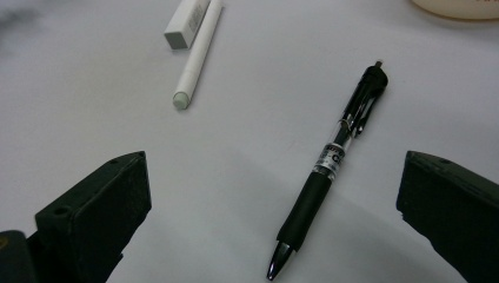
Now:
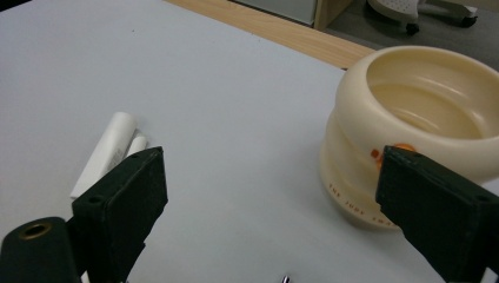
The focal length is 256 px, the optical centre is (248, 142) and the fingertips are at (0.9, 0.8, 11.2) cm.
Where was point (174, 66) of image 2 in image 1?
out of view
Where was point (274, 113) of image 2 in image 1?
out of view
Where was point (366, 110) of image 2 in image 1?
out of view
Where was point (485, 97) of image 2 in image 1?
out of view
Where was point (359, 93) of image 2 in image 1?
out of view
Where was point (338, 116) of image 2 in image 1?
out of view
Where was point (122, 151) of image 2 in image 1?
[202, 9]
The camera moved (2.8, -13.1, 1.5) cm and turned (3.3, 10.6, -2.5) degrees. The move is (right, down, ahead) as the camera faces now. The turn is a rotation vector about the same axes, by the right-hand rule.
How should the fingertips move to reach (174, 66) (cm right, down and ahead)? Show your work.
Match in image 1: out of view, so can't triangulate
Estimated depth ≈ 33.1 cm
Right of the camera = (x - centre x) * depth / focal length = (174 - 248) * 33.1 / 256 = -9.6 cm
Down from the camera = (y - centre y) * depth / focal length = (66 - 142) * 33.1 / 256 = -9.8 cm
Offset = (right, down, depth) - fingertips = (-9.6, -9.8, 33.1) - (0.9, 0.8, 11.2) = (-10.5, -10.6, 21.9) cm
Between the fingers? no
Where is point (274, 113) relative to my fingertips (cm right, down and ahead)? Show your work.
Match in image 1: out of view, so can't triangulate
Estimated depth ≈ 27.4 cm
Right of the camera = (x - centre x) * depth / focal length = (274 - 248) * 27.4 / 256 = 2.8 cm
Down from the camera = (y - centre y) * depth / focal length = (113 - 142) * 27.4 / 256 = -3.1 cm
Offset = (right, down, depth) - fingertips = (2.8, -3.1, 27.4) - (0.9, 0.8, 11.2) = (1.9, -3.9, 16.2) cm
Between the fingers? no
